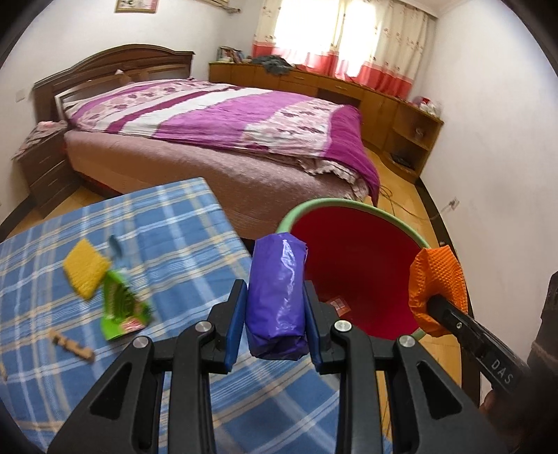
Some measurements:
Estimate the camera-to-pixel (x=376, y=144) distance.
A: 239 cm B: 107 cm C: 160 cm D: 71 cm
A
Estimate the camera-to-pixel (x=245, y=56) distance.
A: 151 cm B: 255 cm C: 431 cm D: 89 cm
B
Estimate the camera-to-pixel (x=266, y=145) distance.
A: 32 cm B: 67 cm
B
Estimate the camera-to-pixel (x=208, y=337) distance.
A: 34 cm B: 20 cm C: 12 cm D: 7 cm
D
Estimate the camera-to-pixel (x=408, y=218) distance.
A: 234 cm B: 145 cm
B
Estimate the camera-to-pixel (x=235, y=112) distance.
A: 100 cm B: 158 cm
A
